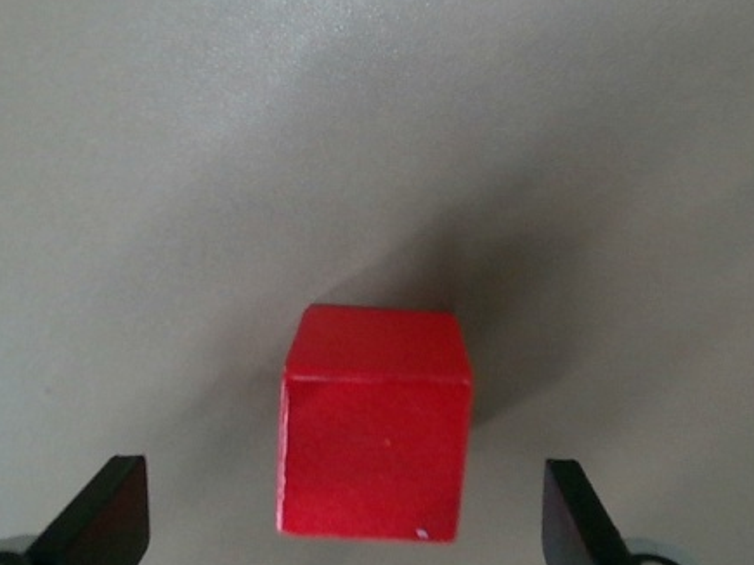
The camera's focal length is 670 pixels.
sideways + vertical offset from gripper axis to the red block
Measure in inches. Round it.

right: 0 inches and up: 1 inch

